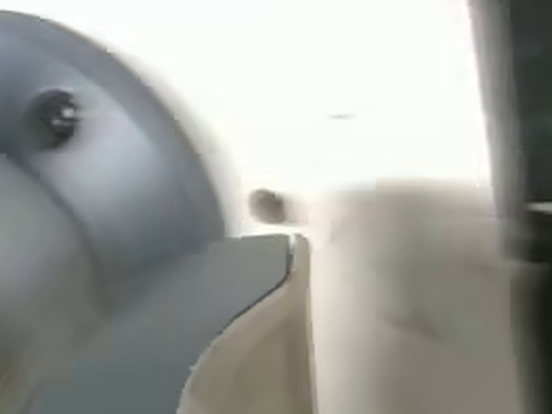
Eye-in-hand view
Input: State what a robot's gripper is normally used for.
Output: It is normally used for grasping and holding objects.
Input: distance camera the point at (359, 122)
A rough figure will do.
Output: approximately 176 millimeters
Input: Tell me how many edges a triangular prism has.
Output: A triangular prism has nine edges.
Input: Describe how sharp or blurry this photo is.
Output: Quite blurry.
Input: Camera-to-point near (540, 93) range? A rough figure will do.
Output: approximately 160 millimeters
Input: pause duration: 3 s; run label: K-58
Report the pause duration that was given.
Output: 3 s
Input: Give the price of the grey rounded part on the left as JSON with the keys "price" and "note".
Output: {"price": null, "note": "can't tell from the photo"}
